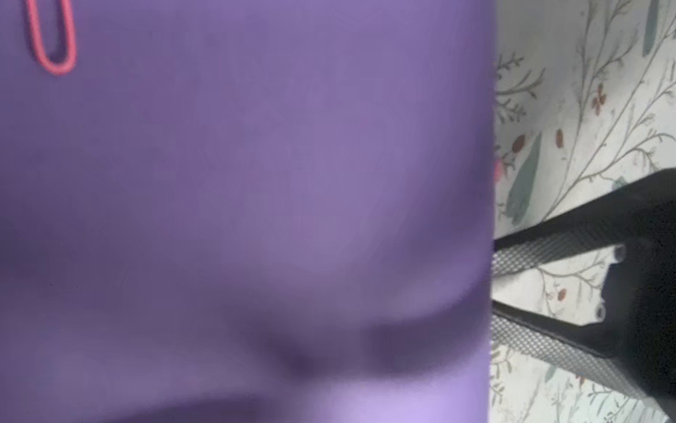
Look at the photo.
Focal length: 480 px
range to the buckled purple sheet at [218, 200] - 3.8 in
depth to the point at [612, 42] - 9.6 in
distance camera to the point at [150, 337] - 3.6 in
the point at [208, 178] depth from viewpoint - 3.7 in
